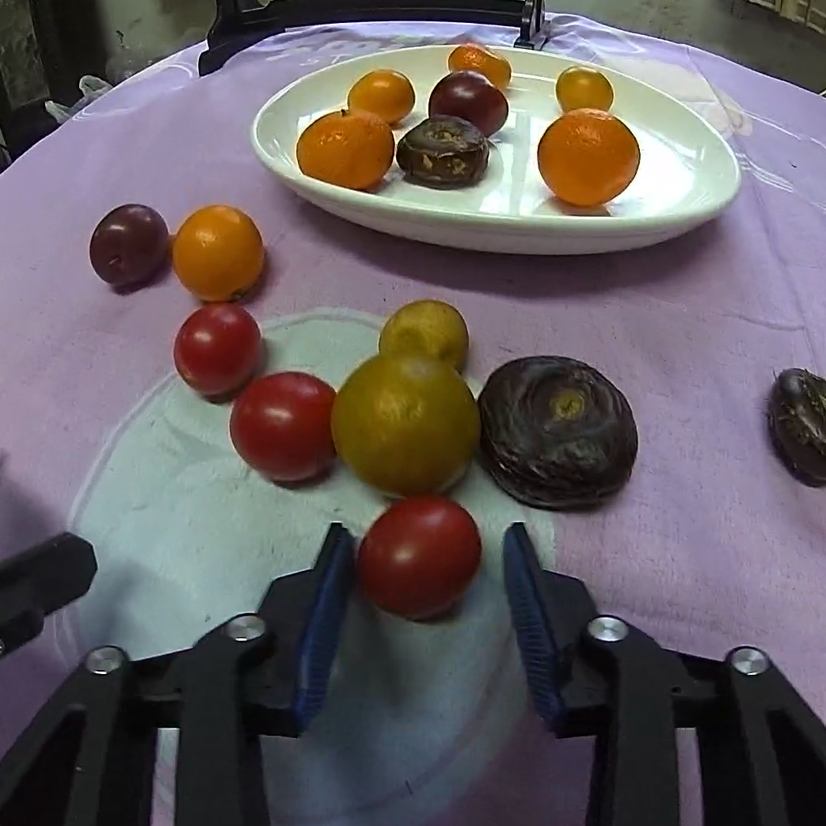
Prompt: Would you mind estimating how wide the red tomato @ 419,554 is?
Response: The real width of the red tomato @ 419,554 is roughly 3.0cm.

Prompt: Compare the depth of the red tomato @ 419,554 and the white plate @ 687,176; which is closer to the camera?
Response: Comparing the red tomato @ 419,554 and the white plate @ 687,176, the smaller distance from the camera belongs to the red tomato.

